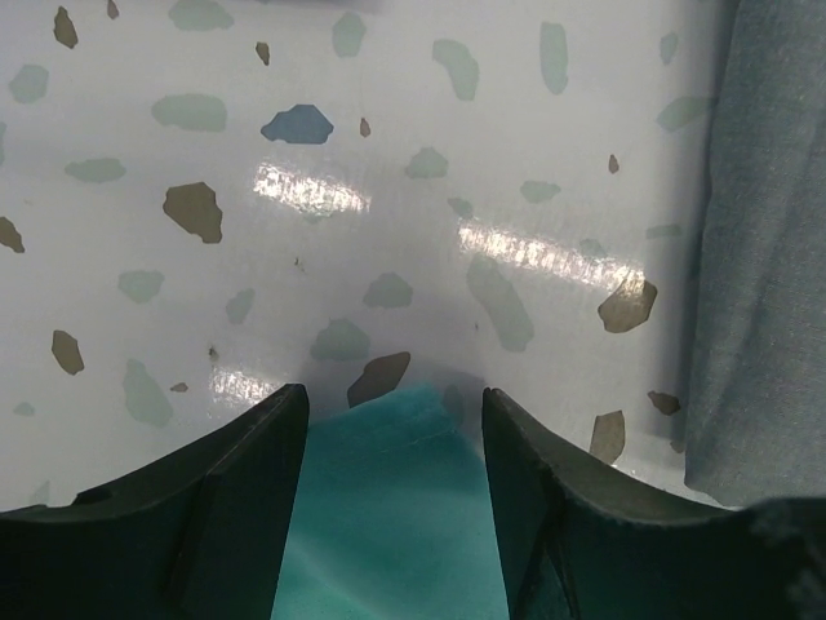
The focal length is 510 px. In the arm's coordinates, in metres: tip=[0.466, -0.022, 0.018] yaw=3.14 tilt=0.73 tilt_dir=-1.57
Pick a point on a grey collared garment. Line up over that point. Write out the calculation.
Grey collared garment: at (755, 432)
Spot straight below the gripper: (394, 393)
Gap right in the image ≈ 0.096 m
Gap up in the image ≈ -0.005 m
Image right, in the arm's axes = (cos(yaw), sin(yaw)) = (cos(3.14), sin(3.14)) = (-1.000, 0.002)
Image up, in the arm's axes = (-sin(yaw), cos(yaw)) = (-0.002, -1.000)
Move = gap right × image right + gap up × image up = 0.096 × (-1.000, 0.002) + (-0.005) × (-0.002, -1.000) = (-0.096, 0.005) m
New position = tip + move = (0.466, -0.022) + (-0.096, 0.005) = (0.370, -0.017) m
Length of the move = √((-0.096)² + 0.005²) = 0.096 m
Lined up already (within 0.02 m)? 0.096 ≥ 0.02, so no
